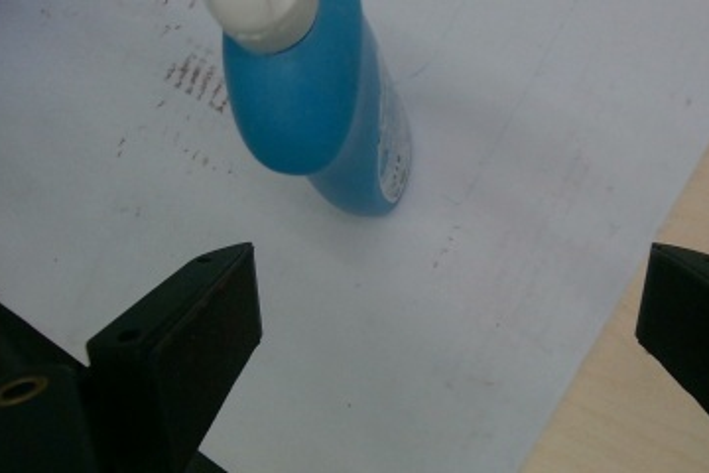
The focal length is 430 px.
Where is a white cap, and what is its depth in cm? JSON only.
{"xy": [266, 24], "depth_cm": 13.0}
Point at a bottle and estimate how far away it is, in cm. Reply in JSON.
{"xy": [316, 105], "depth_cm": 15.3}
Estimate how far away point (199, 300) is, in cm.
7.2
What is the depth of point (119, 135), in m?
0.343
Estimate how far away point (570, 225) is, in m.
0.291
